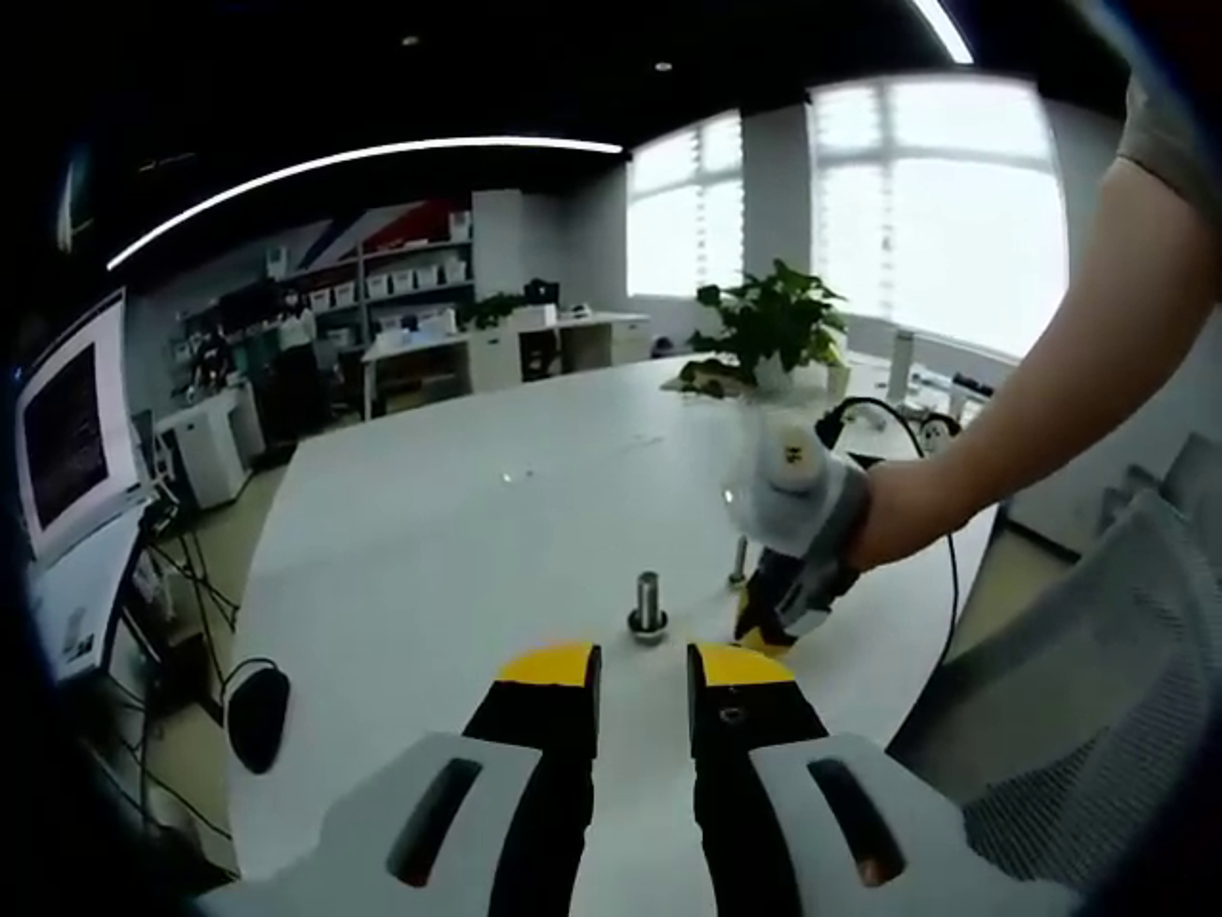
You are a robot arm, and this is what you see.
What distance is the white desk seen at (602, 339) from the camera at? 3.42 m
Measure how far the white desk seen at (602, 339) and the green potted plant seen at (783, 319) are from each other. 2.67 m
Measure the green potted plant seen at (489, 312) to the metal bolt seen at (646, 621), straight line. 3.43 m
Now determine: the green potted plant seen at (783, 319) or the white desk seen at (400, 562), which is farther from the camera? the green potted plant
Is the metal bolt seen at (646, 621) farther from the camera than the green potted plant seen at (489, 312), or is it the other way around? the green potted plant
